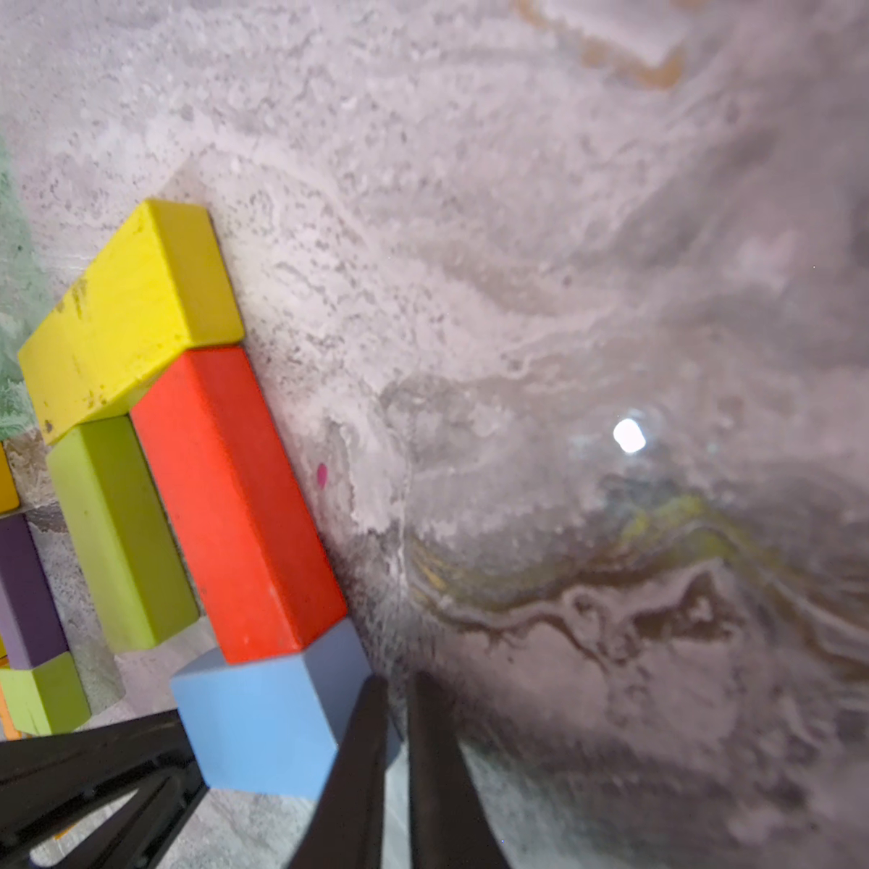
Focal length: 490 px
Query: The lime green block @ [110, 502] — depth? No need to be exact.
Result: 5 inches
Query: What is the distance between the camera and the light blue block @ [264, 713]? No need to be exact.
Result: 4 inches
Query: how far between the light blue block @ [264, 713] and the red block @ [206, 429]
No need to be exact.
Result: 2 inches
